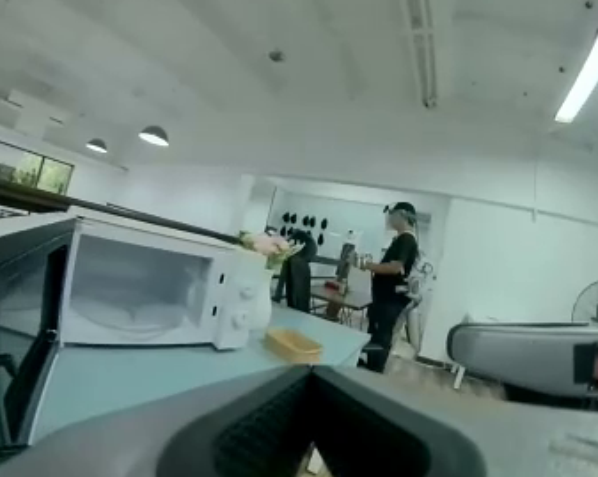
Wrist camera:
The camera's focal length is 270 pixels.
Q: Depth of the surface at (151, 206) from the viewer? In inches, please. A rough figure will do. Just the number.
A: 185
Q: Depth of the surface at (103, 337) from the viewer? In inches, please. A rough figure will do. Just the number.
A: 17
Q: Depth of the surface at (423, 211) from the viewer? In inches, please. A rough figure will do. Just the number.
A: 136
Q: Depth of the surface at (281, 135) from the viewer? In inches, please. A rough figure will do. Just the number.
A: 158
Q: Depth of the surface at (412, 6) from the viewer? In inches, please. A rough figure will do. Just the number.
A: 72
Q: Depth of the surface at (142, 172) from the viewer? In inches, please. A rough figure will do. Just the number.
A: 187
